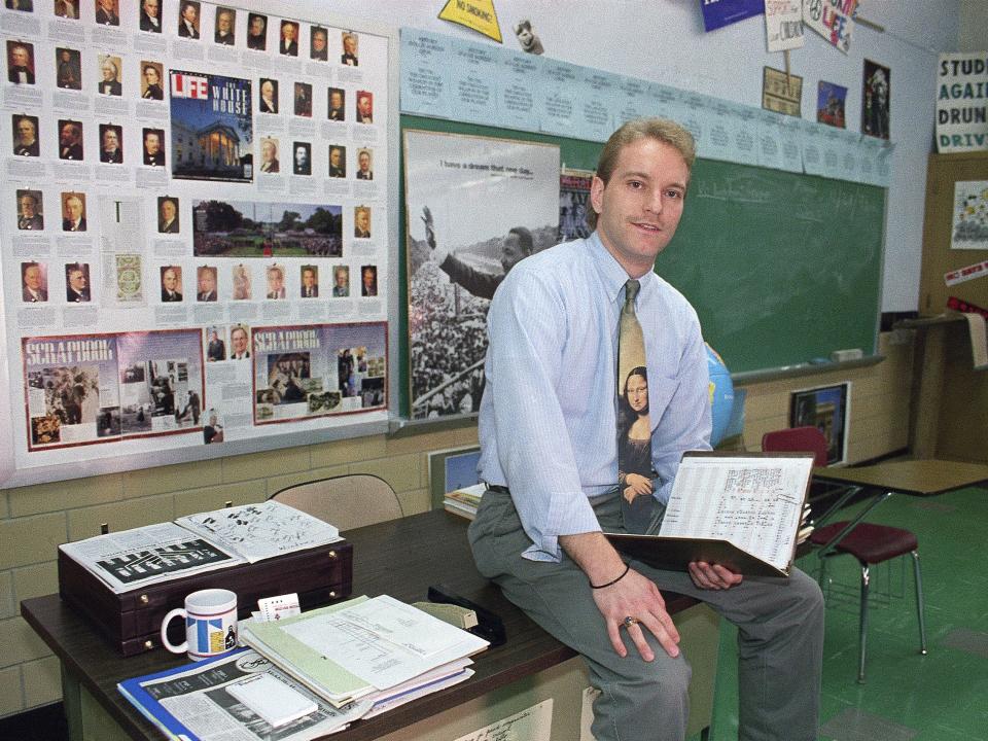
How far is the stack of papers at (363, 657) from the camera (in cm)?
128.2
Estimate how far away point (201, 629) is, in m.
1.305
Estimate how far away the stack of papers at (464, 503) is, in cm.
215.8
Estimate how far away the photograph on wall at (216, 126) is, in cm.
235.2
